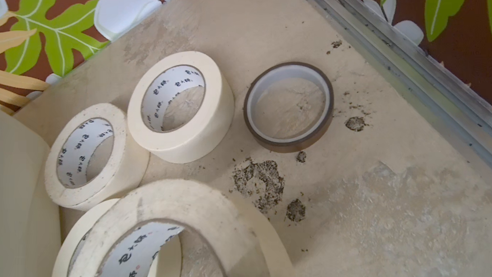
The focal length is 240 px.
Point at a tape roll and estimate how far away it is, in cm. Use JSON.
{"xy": [188, 69], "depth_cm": 28.1}
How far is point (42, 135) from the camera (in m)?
0.367
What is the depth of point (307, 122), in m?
0.246
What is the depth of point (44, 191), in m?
0.279
